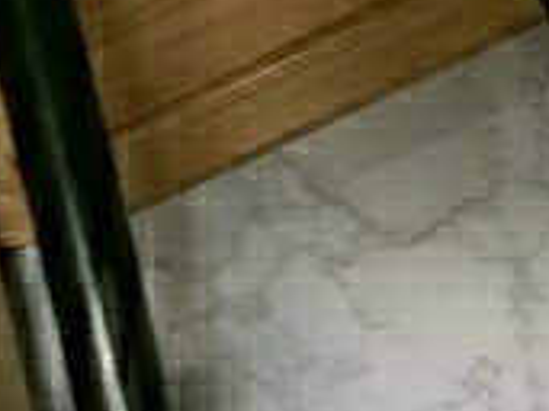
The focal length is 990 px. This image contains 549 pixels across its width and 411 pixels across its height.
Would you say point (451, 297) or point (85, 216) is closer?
point (85, 216)

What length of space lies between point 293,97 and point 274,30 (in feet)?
0.071

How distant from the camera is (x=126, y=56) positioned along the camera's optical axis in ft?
1.025

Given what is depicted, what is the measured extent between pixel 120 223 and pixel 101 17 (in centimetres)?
9.5

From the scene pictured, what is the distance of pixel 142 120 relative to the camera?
313mm

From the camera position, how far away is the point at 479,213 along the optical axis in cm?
30.9

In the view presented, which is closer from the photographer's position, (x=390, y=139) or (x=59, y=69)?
(x=59, y=69)

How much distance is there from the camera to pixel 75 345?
0.780 feet

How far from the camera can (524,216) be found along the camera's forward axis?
1.002 feet

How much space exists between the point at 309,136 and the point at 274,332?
0.064m

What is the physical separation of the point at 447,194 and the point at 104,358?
0.414 ft

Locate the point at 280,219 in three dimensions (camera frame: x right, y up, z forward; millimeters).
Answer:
(2, -5, 323)

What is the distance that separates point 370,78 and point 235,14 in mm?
46

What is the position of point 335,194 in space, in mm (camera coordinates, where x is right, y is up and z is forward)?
(20, 4, 319)

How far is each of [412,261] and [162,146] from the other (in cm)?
8.6

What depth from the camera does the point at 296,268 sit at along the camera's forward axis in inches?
12.65

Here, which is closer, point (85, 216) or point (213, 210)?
point (85, 216)

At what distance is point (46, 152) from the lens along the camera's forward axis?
0.786ft

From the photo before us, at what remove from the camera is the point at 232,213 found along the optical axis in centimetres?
32.6

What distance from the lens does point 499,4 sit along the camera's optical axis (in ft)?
0.958

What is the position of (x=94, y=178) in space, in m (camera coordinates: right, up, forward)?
(-0.042, 0.007, 0.241)
